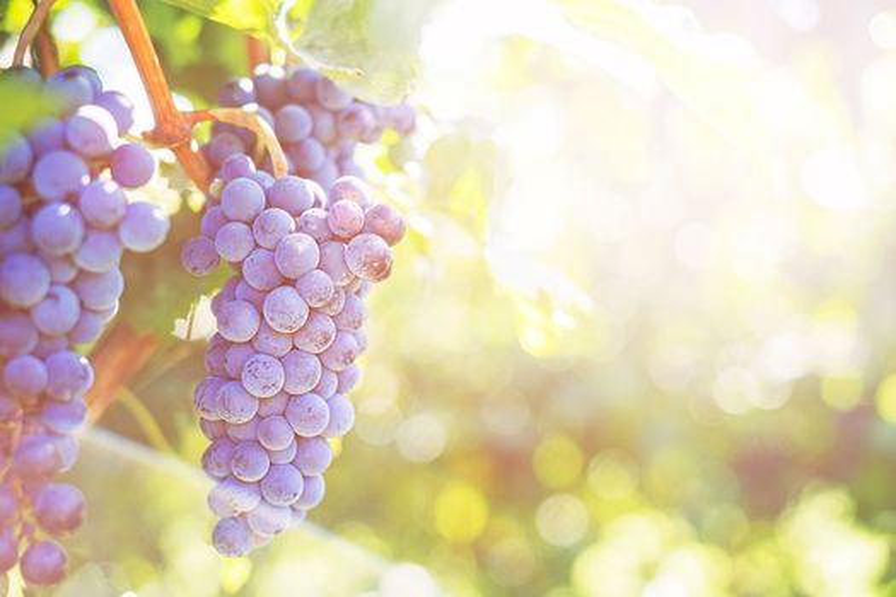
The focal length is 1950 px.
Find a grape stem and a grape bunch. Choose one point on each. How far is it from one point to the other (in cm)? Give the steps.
Grape stem: pixel (251, 125), depth: about 74.4 cm
Grape bunch: pixel (284, 338), depth: about 72.2 cm
Gap across the image: about 8.2 cm
Depth gap = 74.4 - 72.2 = 2.2 cm
Distance = sqrt(gap across the image^2 + depth gap^2) = sqrt(8.2^2 + 2.2^2) = 8.5 cm
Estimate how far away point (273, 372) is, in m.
0.72
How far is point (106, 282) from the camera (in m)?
0.69
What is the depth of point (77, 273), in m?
0.69
